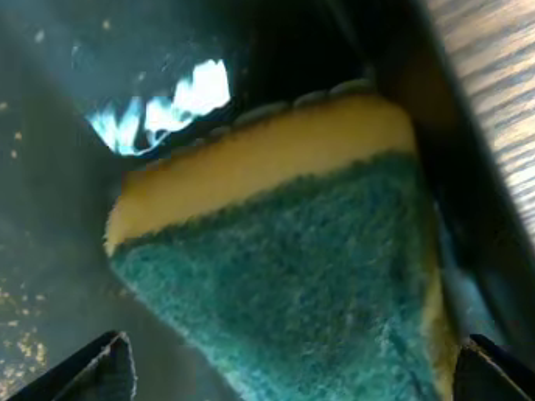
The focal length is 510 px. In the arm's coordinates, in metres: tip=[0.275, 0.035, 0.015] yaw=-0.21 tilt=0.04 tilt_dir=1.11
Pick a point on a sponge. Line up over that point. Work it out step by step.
Sponge: at (282, 255)
Where the gripper would land: (289, 360)
Gap right in the picture ≈ -0.001 m
Gap up in the picture ≈ 0.024 m
Picture right, in the arm's axes = (cos(yaw), sin(yaw)) = (cos(-0.21), sin(-0.21)) = (0.978, -0.208)
Picture up, in the arm's axes = (-sin(yaw), cos(yaw)) = (0.208, 0.978)
Move = gap right · picture right + gap up · picture up = -0.001 · (0.978, -0.208) + 0.024 · (0.208, 0.978) = (0.004, 0.024) m
New position = tip + move = (0.275, 0.035) + (0.004, 0.024) = (0.279, 0.059) m
Distance to move = √(0.004² + 0.024²) = 0.024 m
Lined up already (within 0.02 m)? 0.024 ≥ 0.02, so no
